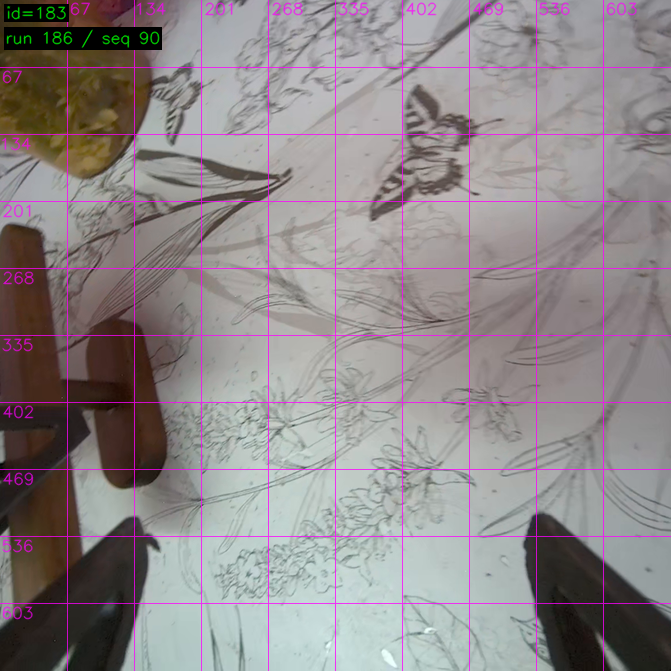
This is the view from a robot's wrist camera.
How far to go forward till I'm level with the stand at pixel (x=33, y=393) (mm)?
124 mm
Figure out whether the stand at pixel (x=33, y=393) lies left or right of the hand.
Left
